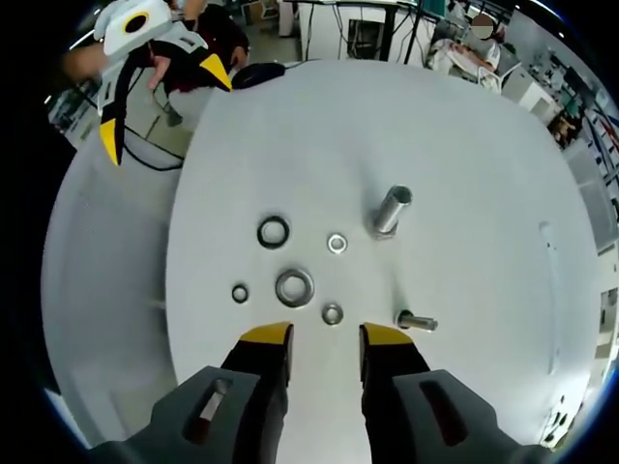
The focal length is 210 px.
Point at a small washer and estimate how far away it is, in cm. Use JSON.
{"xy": [274, 219], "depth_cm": 20.6}
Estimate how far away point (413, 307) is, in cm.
17.4
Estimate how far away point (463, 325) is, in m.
0.164
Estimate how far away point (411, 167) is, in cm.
22.8
